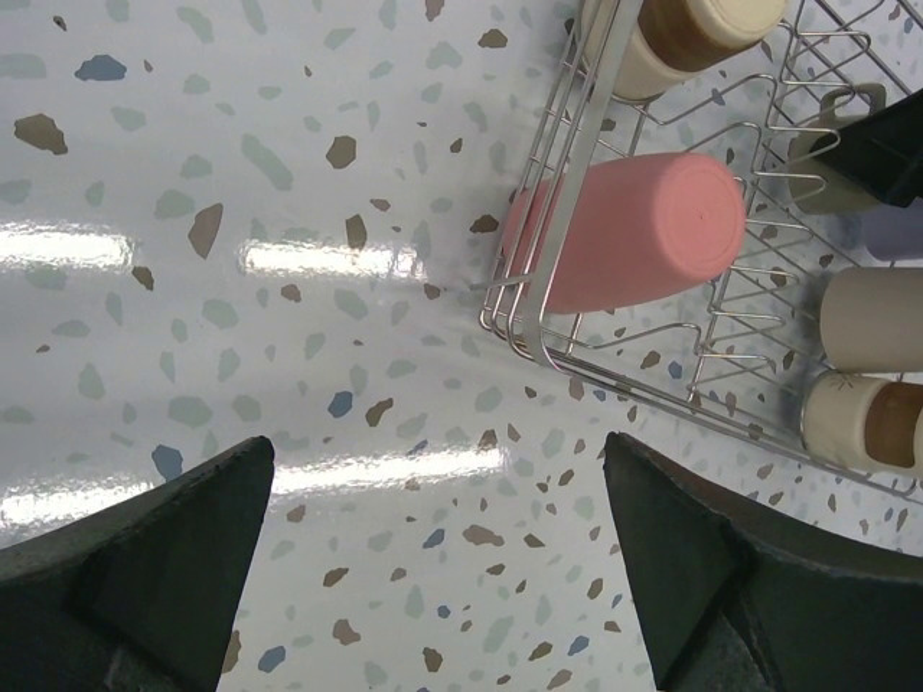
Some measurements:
Operator: Assuming x increases rightward, does the beige tumbler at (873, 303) have a larger x-coordinate than the image's centre pixel?
Robot: yes
Operator: If the beige tumbler is ranked as less distant from the camera than the pink cup, is that ranking wrong or correct?
Robot: wrong
Operator: To swap the places of the pink cup and the beige tumbler, which way in the image must the beige tumbler move, right or left?
Robot: left
Operator: If a background remover erased everything farther away than the nearer of the pink cup and the beige tumbler, would the pink cup be erased?
Robot: no
